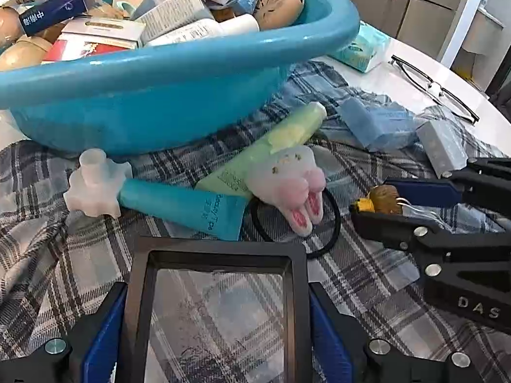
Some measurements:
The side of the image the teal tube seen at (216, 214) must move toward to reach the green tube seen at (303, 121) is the right.
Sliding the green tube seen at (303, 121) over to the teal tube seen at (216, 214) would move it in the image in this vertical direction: down.
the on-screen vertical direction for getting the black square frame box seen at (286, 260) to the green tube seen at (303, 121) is up
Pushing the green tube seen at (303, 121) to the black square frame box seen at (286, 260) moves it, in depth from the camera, closer
